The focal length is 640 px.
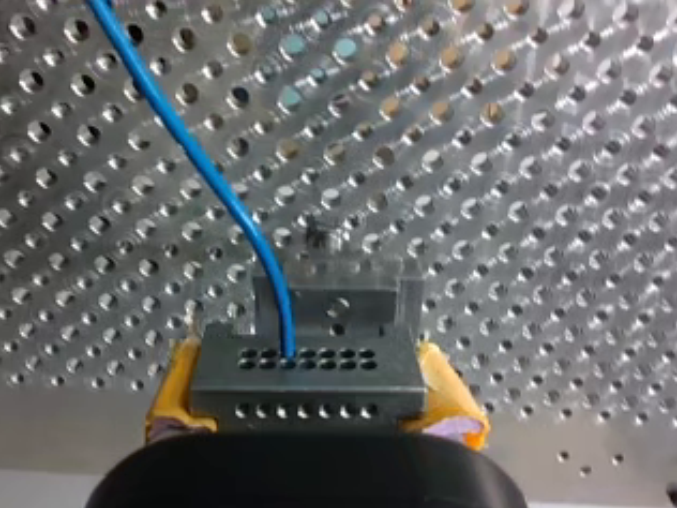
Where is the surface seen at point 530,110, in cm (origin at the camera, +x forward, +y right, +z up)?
(26.2, 7.5, 5.6)

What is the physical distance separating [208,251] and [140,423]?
114 millimetres

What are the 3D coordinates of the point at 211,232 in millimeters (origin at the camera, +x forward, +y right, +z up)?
(283, -57, 10)

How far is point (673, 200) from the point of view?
0.283m

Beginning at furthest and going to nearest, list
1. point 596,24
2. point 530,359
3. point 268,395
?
point 530,359, point 596,24, point 268,395

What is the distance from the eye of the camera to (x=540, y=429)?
0.347m

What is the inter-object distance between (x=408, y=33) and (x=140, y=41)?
3.97 inches

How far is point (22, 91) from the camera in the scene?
24.9cm

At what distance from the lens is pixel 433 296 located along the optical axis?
0.996ft

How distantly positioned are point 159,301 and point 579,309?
7.76 inches

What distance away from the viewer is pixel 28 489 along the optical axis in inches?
14.17

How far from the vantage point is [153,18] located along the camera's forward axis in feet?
0.784

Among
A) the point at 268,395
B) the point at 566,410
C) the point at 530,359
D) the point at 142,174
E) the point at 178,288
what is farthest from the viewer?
the point at 566,410

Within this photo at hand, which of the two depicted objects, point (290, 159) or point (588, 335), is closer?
point (290, 159)

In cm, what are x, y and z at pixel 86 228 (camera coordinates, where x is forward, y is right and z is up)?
(28.0, -11.1, 1.1)

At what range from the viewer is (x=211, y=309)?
11.94 inches

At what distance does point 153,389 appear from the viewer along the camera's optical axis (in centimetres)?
32.6

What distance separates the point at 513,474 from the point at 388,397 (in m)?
0.273

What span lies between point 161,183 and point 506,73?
0.146 metres

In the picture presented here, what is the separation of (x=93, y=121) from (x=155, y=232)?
54 millimetres

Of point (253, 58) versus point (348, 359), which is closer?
point (348, 359)

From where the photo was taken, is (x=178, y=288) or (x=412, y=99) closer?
(x=412, y=99)

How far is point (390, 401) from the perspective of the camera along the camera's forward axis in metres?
0.124
